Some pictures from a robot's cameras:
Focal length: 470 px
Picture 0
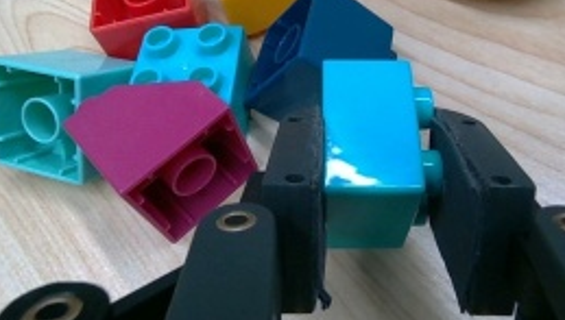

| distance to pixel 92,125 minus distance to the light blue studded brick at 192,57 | -0.9 inches |
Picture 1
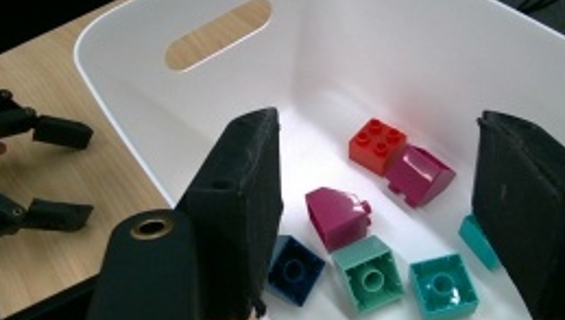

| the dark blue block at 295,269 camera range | 11.9 inches |
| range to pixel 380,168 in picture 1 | 13.3 inches |
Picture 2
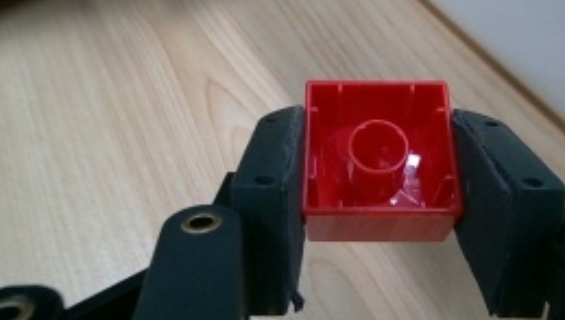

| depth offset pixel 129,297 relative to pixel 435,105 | -1.3 inches |
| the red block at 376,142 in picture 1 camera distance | 13.4 inches |
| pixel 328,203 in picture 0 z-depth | 3.5 inches |
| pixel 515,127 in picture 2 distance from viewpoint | 6.9 inches |
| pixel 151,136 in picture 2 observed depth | 8.2 inches |
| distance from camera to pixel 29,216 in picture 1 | 13.3 inches |
